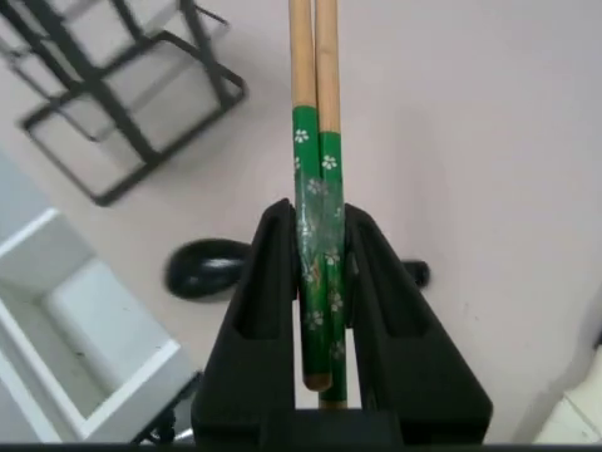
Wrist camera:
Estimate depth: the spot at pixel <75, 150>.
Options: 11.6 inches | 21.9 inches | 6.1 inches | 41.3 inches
11.6 inches
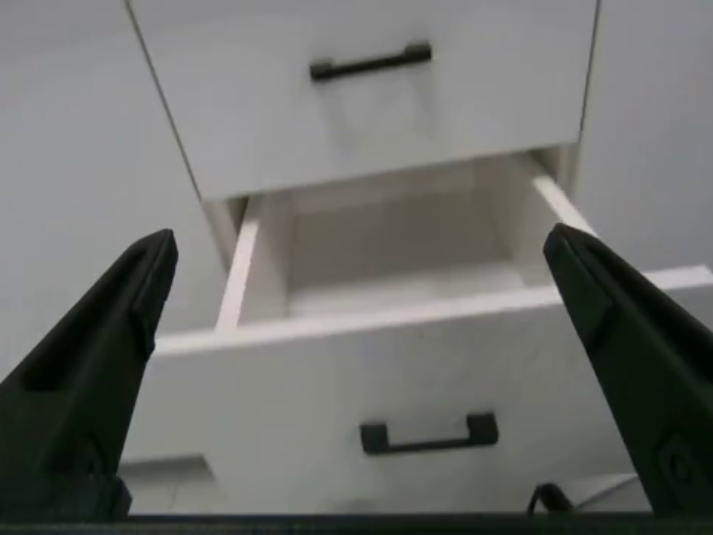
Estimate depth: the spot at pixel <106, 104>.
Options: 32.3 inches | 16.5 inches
16.5 inches
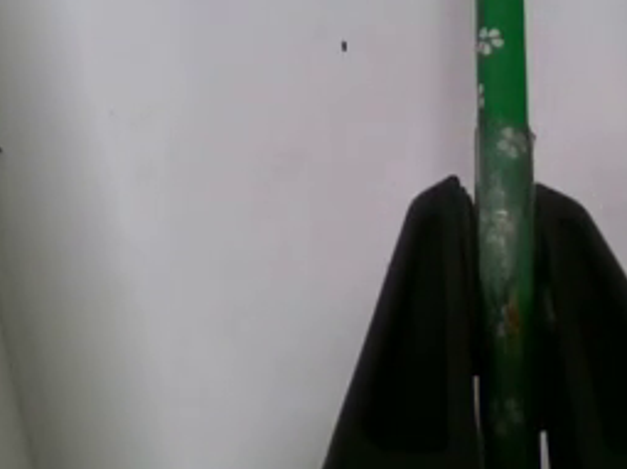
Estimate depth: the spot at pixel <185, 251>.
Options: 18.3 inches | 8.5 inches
8.5 inches
